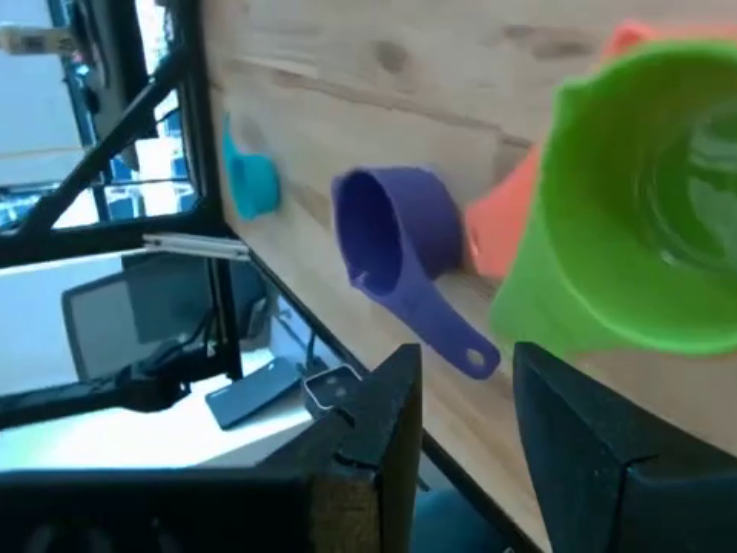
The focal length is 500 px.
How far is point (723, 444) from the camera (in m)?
0.19
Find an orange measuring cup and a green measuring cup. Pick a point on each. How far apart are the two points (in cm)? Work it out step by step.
Orange measuring cup: pixel (496, 215), depth ~ 19.1 cm
Green measuring cup: pixel (680, 248), depth ~ 17.2 cm
Gap in the image plane ~ 6.3 cm
Depth gap = 19.1 - 17.2 = 1.9 cm
Total distance = sqrt(gap in the image plane**2 + depth gap**2) = sqrt(6.3**2 + 1.9**2) = 6.6 cm
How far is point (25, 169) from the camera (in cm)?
260.8
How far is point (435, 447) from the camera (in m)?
0.37
